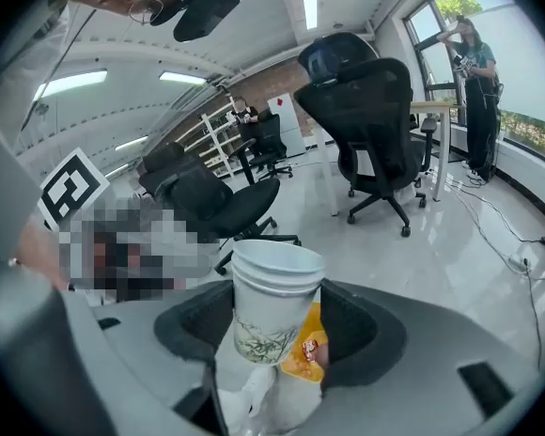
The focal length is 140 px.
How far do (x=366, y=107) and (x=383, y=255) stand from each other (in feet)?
2.438

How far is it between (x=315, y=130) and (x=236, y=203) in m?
0.679

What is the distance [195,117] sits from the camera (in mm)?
3601

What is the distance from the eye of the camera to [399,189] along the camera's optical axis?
0.584 meters

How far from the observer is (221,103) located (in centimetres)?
323.4

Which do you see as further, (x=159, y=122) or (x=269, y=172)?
(x=159, y=122)

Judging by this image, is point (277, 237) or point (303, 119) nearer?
point (277, 237)

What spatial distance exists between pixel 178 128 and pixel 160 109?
1.188 meters

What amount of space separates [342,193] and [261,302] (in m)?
1.467

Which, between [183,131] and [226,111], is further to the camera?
[183,131]

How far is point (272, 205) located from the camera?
1638mm

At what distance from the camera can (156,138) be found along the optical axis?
157.72 inches

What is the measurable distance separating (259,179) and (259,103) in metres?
2.487

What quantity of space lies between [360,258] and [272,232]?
0.720 metres

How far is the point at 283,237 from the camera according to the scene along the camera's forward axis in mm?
952

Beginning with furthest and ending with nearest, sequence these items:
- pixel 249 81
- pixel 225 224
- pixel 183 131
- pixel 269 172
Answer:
1. pixel 183 131
2. pixel 249 81
3. pixel 269 172
4. pixel 225 224

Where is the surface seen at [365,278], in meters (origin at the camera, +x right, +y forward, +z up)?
(0.477, 0.619, -0.316)

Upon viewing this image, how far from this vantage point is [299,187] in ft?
5.868

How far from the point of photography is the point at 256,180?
264.8 centimetres

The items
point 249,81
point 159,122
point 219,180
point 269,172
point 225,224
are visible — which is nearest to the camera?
point 225,224

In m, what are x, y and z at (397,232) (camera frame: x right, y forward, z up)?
(0.799, 0.732, -0.101)

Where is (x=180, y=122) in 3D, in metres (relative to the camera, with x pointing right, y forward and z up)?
(-3.142, 3.754, 3.212)

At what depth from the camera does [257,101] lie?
3.116 meters
